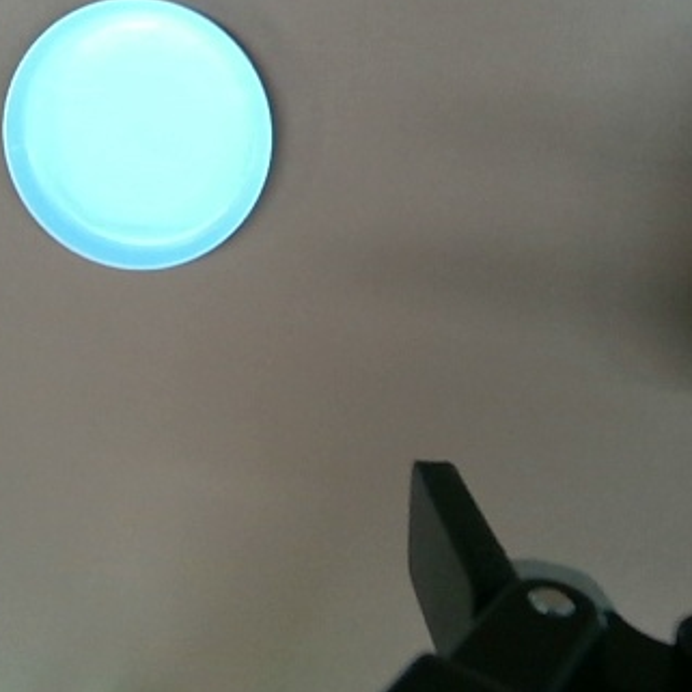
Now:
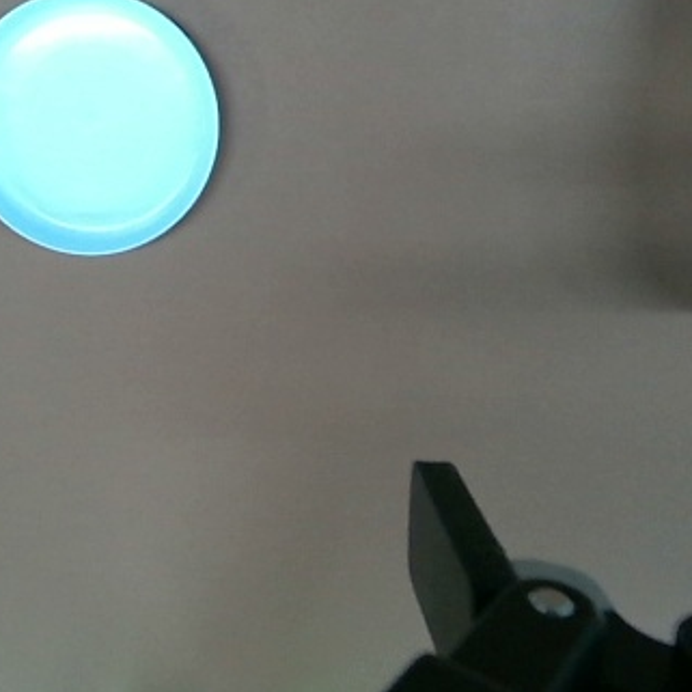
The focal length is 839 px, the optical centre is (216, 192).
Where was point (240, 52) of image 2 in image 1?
[301, 80]
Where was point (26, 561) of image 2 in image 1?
[27, 554]
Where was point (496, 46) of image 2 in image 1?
[568, 105]
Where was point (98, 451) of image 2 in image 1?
[109, 458]
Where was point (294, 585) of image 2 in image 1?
[289, 613]
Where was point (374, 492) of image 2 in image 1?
[381, 534]
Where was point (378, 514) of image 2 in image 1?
[382, 556]
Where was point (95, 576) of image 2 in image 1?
[93, 578]
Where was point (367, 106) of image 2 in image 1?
[425, 151]
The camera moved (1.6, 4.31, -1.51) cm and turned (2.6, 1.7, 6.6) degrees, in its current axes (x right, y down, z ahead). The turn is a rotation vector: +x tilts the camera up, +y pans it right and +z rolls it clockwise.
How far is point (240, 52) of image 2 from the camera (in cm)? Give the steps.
In image 1: (301, 80)
Lens distortion: small
Corrected for the turn = (301, 80) rotated by (-2.6, -1.7, -6.6) degrees = (264, 111)
Disparity in y = 111 - 52 = 59 px
Pixels from centre = 111 - 192 = -81 px
Depth = (focal length * move down - pixels from centre * move ahead) / disparity = (839 * 4.31 - (-81) * (-1.51)) / 59 = (3616.09 - 122.31) / 59 = 3493.78 / 59 = 59.2 cm
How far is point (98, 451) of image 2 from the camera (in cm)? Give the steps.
In image 1: (109, 458)
Lens distortion: small
Corrected for the turn = (109, 458) rotated by (-2.6, -1.7, -6.6) degrees = (116, 514)
Disparity in y = 514 - 451 = 63 px
Pixels from centre = 514 - 192 = 322 px
Depth = (focal length * move down - pixels from centre * move ahead) / disparity = (839 * 4.31 - 322 * (-1.51)) / 63 = (3616.09 - (-486.22)) / 63 = 4102.31 / 63 = 65.1 cm
